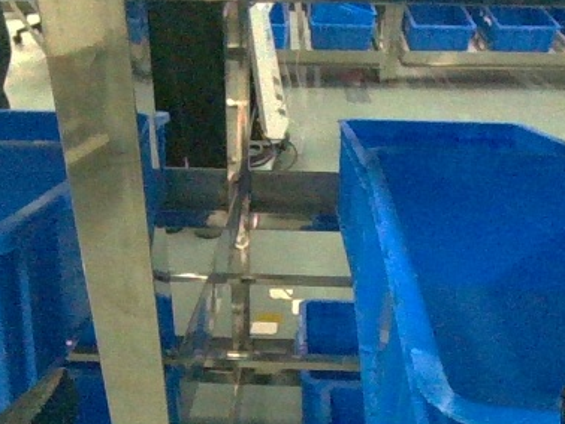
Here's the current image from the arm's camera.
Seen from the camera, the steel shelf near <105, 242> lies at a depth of 30 centimetres.
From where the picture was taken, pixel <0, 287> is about 43 centimetres away.
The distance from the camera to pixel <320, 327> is 115 centimetres.
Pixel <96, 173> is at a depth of 29 centimetres.
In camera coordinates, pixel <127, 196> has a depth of 29 centimetres.
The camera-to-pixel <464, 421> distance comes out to 24 centimetres.
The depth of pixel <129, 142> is 28 centimetres.
